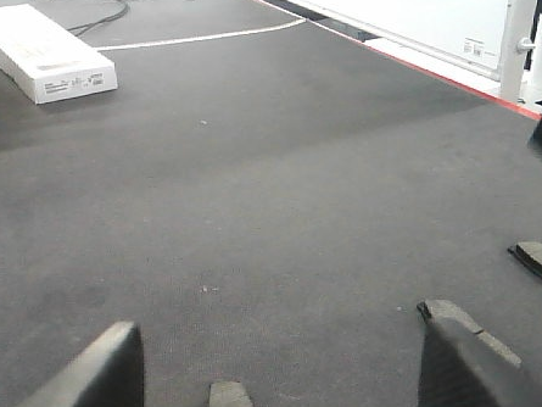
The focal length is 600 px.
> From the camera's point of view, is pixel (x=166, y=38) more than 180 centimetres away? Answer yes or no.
no
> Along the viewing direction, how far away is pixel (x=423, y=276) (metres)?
Along the camera's viewing axis, pixel (x=423, y=276) is 0.58 metres out.
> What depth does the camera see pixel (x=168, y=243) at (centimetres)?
Relative to the camera, pixel (x=168, y=243) sits at a depth of 64 centimetres.
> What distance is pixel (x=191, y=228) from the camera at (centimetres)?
Pixel (x=191, y=228) appears at a camera distance of 66 centimetres.
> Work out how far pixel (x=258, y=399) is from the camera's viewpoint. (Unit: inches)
The distance between the lens and pixel (x=258, y=399) is 18 inches.
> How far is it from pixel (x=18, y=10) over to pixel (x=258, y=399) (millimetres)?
The distance separating pixel (x=18, y=10) and pixel (x=258, y=399) is roughly 1221 millimetres.
